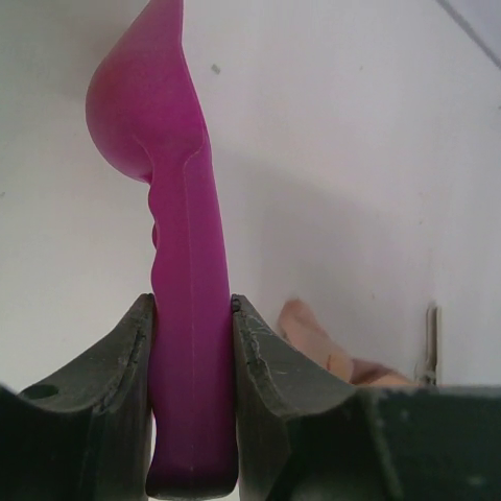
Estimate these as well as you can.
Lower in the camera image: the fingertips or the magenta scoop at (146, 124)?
the fingertips

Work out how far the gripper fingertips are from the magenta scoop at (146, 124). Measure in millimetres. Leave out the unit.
65

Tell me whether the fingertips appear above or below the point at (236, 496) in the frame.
above

